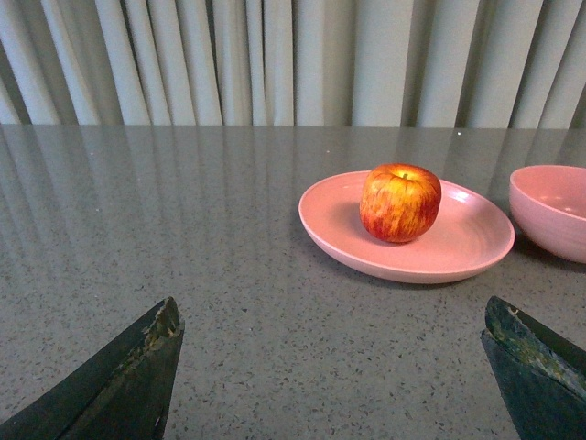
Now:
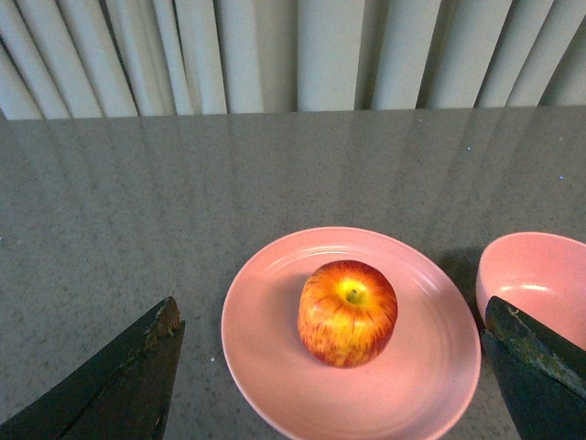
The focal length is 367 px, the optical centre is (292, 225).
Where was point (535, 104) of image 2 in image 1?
[566, 127]
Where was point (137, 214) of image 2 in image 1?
[225, 171]
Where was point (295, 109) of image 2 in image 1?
[349, 125]
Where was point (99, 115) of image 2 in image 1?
[193, 122]
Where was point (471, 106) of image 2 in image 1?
[505, 127]
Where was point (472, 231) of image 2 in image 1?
[508, 192]
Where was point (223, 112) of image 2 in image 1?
[291, 124]
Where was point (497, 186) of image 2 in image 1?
hidden
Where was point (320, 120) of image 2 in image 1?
[372, 131]
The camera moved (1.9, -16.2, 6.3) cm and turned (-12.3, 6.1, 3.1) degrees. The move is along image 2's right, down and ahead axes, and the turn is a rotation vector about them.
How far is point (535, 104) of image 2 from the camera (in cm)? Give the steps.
Match in image 1: (566, 127)
Lens distortion: small
With the camera's turn undone = (566, 127) rotated by (12.3, -6.1, -3.1) degrees = (522, 32)
Disparity in y = 32 − 104 = -72 px
Pixels from centre = 32 − 225 = -193 px
Depth = (focal length × move down − pixels from centre × move ahead) / disparity = (367 × (-16.2) − (-193) × 6.3) / (-72) = (-5945.4 − (-1215.9)) / (-72) = -4729.5 / (-72) = 65.7 cm
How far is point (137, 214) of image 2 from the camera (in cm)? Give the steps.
Match in image 1: (225, 171)
Lens distortion: small
With the camera's turn undone = (225, 171) rotated by (12.3, -6.1, -3.1) degrees = (173, 89)
Disparity in y = 89 − 214 = -125 px
Pixels from centre = 89 − 225 = -136 px
Depth = (focal length × move down − pixels from centre × move ahead) / disparity = (367 × (-16.2) − (-136) × 6.3) / (-125) = (-5945.4 − (-856.8)) / (-125) = -5088.6 / (-125) = 40.7 cm
